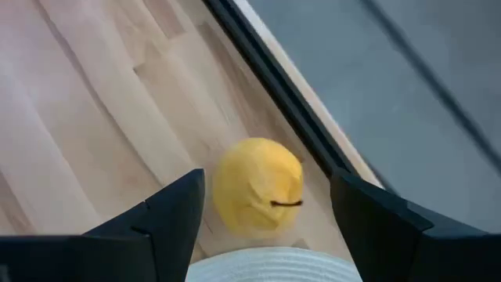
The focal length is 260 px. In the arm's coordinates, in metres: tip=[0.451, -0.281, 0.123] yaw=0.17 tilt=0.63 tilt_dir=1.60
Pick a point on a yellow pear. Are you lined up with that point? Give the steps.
Yellow pear: pixel (258, 186)
Going straight down, the gripper lands at: (255, 194)
Gap right in the image ≈ 0.002 m
Gap up in the image ≈ 0.006 m
Image right, in the arm's axes = (cos(yaw), sin(yaw)) = (cos(0.17), sin(0.17)) = (0.986, 0.169)
Image up, in the arm's axes = (-sin(yaw), cos(yaw)) = (-0.169, 0.986)
Move = gap right · image right + gap up · image up = 0.002 · (0.986, 0.169) + 0.006 · (-0.169, 0.986) = (0.001, 0.006) m
Target = tip + move = (0.451, -0.281) + (0.001, 0.006) = (0.452, -0.275) m
Distance to move = √(0.001² + 0.006²) = 0.006 m
Lined up (within 0.02 m)? 0.006 < 0.02, so yes
